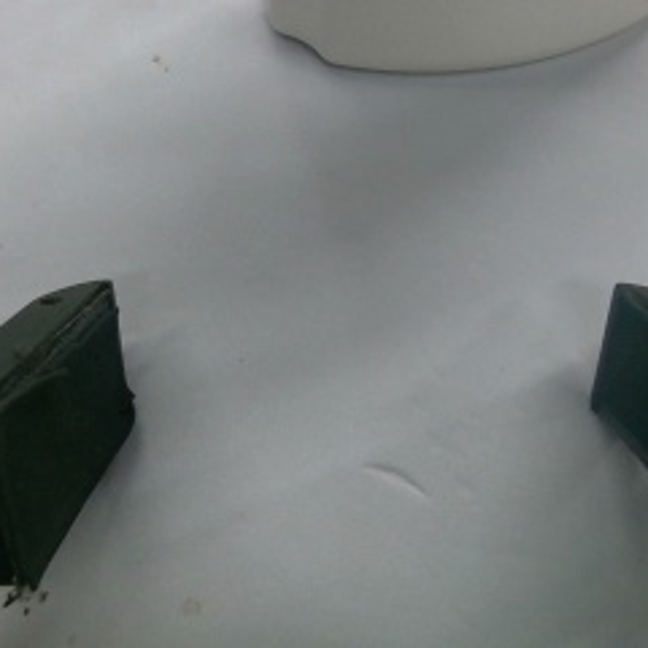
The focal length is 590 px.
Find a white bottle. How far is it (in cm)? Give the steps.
Pixel: (376, 33)
Endpoints: (292, 36), (606, 36)
Size in pixels = 606 - 292 = 314 px
Physical size ≈ 7.5 cm
Distance = focal length × physical size / size in pixels = 590 × 7.5 / 314 = 14.1 cm
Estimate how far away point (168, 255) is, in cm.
11.4
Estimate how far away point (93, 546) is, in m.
0.093
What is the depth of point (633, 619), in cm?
8.9
